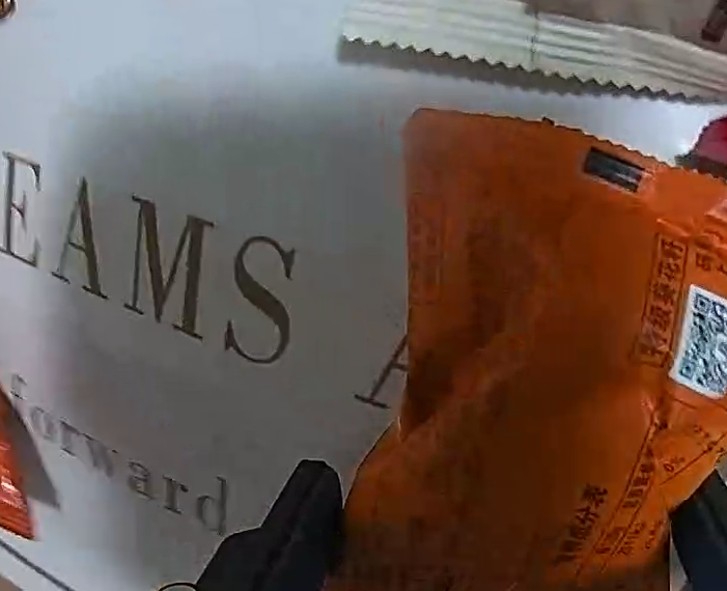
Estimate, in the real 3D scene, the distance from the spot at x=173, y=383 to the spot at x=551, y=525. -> 10.9 cm.
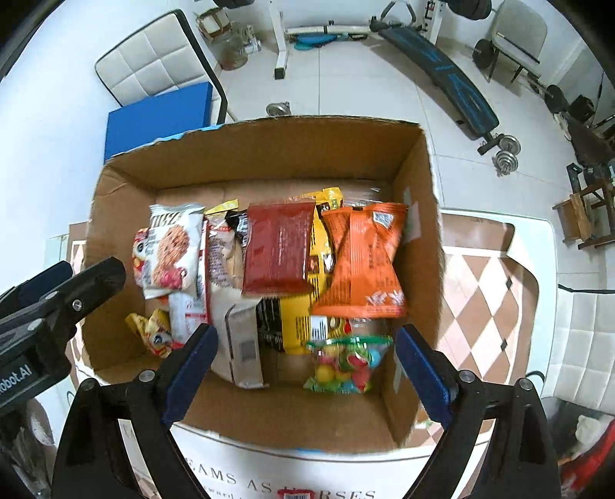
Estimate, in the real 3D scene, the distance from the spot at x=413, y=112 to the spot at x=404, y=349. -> 136.6 cm.
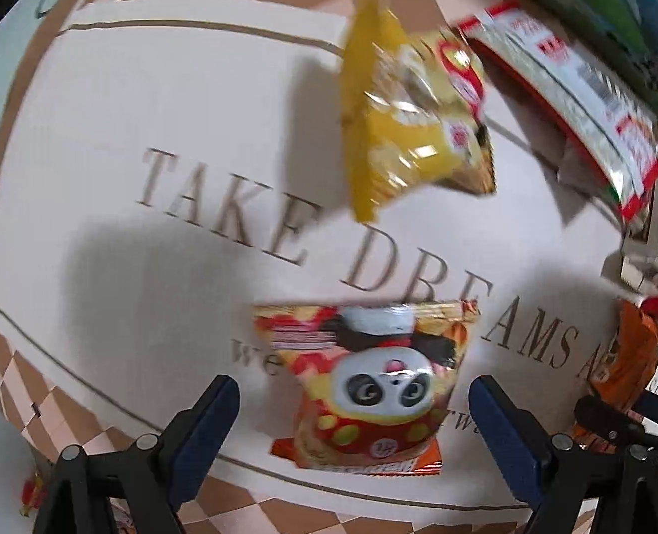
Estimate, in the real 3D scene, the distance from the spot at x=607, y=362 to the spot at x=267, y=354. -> 26.2 cm.
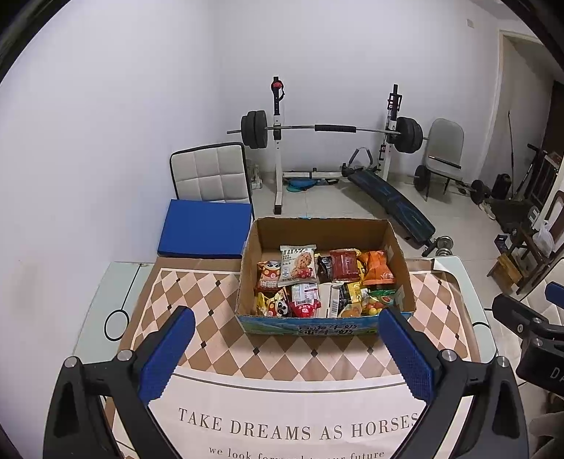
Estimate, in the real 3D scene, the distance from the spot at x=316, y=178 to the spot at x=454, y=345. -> 205.7 cm.
